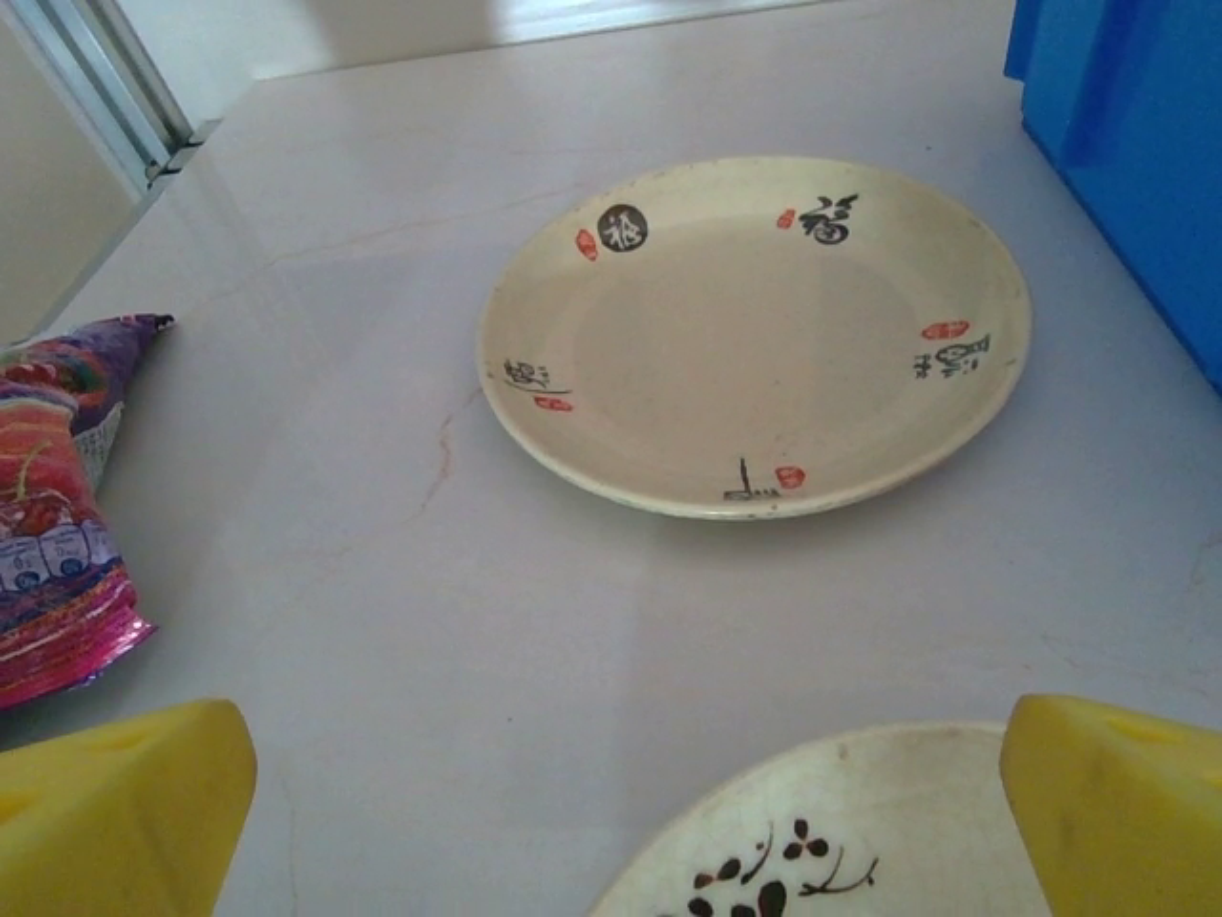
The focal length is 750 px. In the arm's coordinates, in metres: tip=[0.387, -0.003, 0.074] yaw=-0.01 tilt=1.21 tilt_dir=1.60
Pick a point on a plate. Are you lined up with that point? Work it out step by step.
Plate: pixel (841, 841)
Where the gripper would land if lowered straight down: (656, 838)
Gap right in the image: about 0.030 m
Gap up in the image: about 0.000 m
Image right, in the arm's axes = (cos(yaw), sin(yaw)) = (cos(-0.01), sin(-0.01)) = (1.000, -0.010)
Image up, in the arm's axes = (-sin(yaw), cos(yaw)) = (0.010, 1.000)
Move = gap right * image right + gap up * image up = 0.030 * (1.000, -0.010) + 0.000 * (0.010, 1.000) = (0.030, 0.000) m
New position = tip + move = (0.387, -0.003) + (0.030, 0.000) = (0.417, -0.003) m
Distance to move = sqrt(0.030^2 + 0.000^2) = 0.030 m
Lined up (within 0.02 m)? 0.030 >= 0.02, so no
